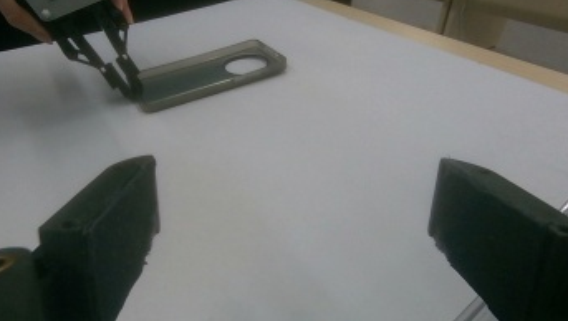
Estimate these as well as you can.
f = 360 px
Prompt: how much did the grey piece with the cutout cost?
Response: Can't tell its price from a photo.

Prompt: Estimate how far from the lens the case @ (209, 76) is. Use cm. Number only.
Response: 38.9

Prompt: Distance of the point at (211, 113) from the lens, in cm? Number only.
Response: 33.7

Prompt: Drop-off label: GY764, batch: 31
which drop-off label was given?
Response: GY764

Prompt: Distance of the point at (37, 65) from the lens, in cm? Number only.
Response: 41.6

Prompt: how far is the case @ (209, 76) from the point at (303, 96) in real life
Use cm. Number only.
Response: 10.9

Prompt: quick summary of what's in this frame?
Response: A white work surface with a grey, see-through-looking case that has a rounded cutout, another gripper touching one end of it, and this gripper's dark jaws open in the foreground.

